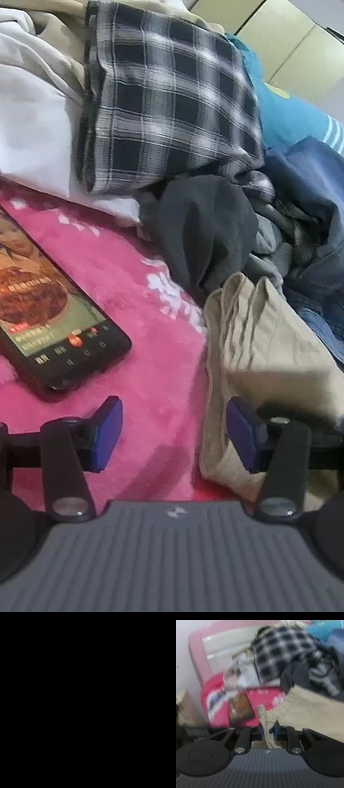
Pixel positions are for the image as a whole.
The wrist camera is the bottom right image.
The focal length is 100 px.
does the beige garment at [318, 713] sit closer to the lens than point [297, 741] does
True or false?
false
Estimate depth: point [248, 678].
Around 39.3 cm.
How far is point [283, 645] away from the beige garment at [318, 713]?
I get 28.8 cm.
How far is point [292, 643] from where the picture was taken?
Its depth is about 30.7 cm.
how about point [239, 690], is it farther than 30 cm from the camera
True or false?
true
